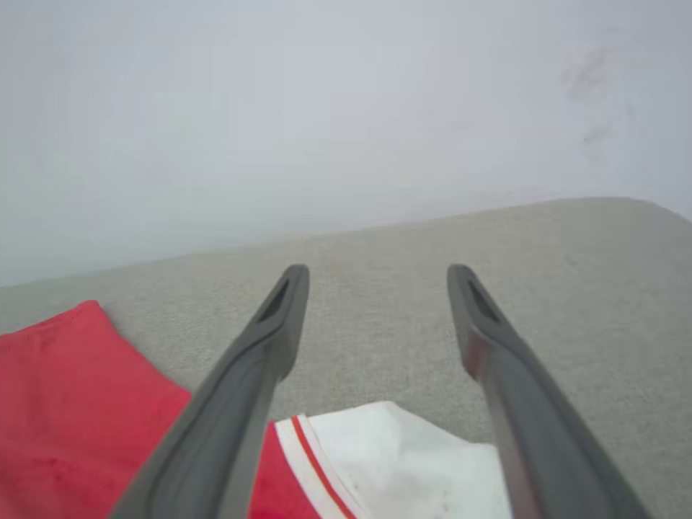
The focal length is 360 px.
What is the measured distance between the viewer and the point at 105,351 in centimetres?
30.5

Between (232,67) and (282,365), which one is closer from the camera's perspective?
(282,365)

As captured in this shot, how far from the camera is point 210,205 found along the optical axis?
602 millimetres

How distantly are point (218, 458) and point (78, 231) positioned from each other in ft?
2.435

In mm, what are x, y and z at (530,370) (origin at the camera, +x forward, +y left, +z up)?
(69, -38, -23)

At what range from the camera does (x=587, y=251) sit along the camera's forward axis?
12.11 inches

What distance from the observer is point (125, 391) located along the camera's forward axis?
26.2 centimetres

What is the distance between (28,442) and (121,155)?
0.463 m

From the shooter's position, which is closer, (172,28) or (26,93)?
(172,28)

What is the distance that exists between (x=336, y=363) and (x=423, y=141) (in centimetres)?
39.2

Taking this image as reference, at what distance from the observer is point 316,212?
59.9 centimetres

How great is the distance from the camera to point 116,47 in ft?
1.586

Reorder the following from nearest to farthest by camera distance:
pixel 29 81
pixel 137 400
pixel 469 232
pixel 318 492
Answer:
pixel 318 492
pixel 137 400
pixel 469 232
pixel 29 81

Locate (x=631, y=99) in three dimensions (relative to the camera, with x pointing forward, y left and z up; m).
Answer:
(0.471, -0.421, 0.237)

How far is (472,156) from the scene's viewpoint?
0.532 m

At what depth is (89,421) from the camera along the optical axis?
241mm

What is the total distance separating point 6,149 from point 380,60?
1.967 feet

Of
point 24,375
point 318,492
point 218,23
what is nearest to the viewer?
point 318,492

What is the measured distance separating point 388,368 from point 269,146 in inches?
16.38

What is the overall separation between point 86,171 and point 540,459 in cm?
71.2

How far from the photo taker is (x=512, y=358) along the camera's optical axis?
0.072 m

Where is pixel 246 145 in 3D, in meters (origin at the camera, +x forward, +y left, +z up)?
(0.545, 0.150, 0.175)
